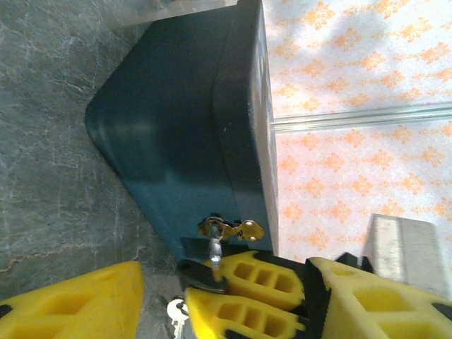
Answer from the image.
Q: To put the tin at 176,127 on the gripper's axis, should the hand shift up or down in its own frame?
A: The gripper should go up.
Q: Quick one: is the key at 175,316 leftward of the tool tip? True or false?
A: true
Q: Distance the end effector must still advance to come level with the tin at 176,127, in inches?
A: 1.3 in.
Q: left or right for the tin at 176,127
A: My answer: left.
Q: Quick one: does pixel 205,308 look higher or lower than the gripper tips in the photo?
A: In the photo, pixel 205,308 appears lower than the gripper tips.
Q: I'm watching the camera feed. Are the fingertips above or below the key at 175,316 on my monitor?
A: The fingertips appear above the key at 175,316 in the frame.
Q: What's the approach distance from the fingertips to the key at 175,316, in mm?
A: Still 59 mm.
